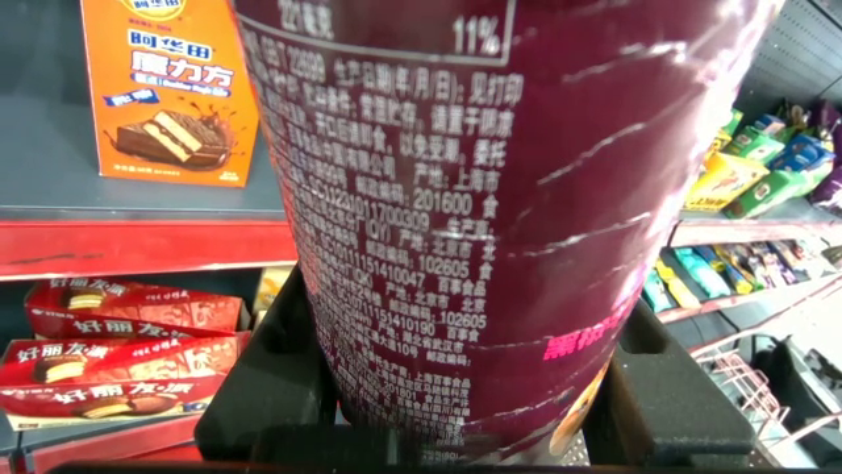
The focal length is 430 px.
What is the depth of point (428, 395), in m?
0.069
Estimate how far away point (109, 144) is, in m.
0.294
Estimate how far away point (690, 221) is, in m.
0.734
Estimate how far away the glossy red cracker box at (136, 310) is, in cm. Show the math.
Real size ~ 6.4 cm
Edge pixels: (136, 283), (136, 336)
Size in pixels = 336 - 283 = 53 px
Distance from the camera = focal length * real size / size in pixels = 430 * 6.4 / 53 = 51.9 cm
